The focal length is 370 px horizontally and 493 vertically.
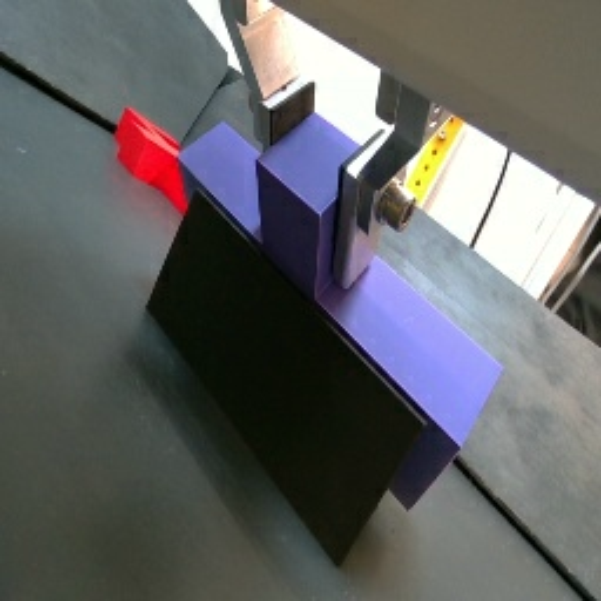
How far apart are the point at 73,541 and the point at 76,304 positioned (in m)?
0.081

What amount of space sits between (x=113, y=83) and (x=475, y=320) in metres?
0.443

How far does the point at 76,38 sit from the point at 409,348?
41.7 centimetres

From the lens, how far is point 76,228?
7.22 inches

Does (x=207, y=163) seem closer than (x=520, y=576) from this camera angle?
Yes

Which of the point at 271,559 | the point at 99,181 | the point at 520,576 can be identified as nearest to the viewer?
the point at 271,559

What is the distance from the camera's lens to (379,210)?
0.115 metres

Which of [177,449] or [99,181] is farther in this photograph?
[99,181]

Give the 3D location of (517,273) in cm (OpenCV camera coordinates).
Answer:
(28.5, -2.8, 46.3)

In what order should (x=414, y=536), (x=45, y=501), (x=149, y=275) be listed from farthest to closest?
(x=149, y=275)
(x=414, y=536)
(x=45, y=501)

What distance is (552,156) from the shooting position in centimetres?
5.8

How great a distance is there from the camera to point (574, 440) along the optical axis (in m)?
0.328

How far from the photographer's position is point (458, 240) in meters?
0.439

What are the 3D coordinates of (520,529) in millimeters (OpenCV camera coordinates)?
(184, 138, 296)

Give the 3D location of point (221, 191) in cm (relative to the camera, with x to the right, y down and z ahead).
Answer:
(-3.3, -3.9, 16.9)

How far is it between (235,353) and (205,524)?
0.056 meters

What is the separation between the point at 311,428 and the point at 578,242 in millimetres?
472

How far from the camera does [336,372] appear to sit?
5.13 inches

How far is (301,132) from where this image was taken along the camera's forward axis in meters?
0.133

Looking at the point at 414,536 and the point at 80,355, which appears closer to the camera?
the point at 80,355

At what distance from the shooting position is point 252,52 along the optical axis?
119 millimetres

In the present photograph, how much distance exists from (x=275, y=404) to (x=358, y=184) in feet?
0.224

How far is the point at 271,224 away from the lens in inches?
5.41
